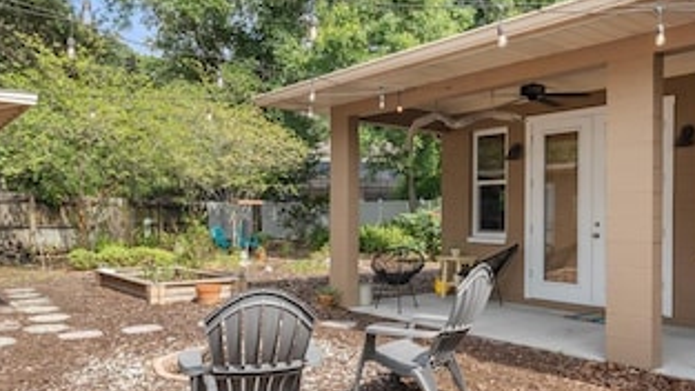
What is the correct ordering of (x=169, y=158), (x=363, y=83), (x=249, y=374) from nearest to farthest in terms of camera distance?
(x=249, y=374) → (x=363, y=83) → (x=169, y=158)

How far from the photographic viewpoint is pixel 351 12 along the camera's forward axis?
46.2 feet

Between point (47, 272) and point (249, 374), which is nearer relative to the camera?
point (249, 374)

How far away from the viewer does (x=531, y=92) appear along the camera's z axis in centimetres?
665

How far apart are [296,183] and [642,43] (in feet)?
41.8

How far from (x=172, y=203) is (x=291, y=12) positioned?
651cm

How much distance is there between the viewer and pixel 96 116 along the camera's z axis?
11930 mm

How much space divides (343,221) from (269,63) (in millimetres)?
11111

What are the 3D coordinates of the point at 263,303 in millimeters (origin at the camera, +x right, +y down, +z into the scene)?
(-416, 544, 3348)

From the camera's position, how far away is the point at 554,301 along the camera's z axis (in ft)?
24.8

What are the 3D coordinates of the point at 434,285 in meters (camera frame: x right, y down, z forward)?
(1.31, 1.33, 9.59)

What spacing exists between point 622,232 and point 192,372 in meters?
3.37

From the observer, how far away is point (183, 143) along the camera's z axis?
1217cm

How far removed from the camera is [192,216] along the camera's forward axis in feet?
45.5

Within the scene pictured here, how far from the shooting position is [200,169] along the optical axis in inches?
474

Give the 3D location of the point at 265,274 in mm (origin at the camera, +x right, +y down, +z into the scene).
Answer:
(-1398, 1375, 11558)

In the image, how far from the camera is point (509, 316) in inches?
285

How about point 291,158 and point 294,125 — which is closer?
point 291,158

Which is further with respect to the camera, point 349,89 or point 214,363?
point 349,89

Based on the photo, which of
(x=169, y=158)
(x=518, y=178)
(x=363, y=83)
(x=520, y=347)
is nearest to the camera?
(x=520, y=347)

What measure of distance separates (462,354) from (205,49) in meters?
15.2

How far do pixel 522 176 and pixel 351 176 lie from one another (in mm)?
2136

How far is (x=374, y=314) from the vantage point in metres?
7.62
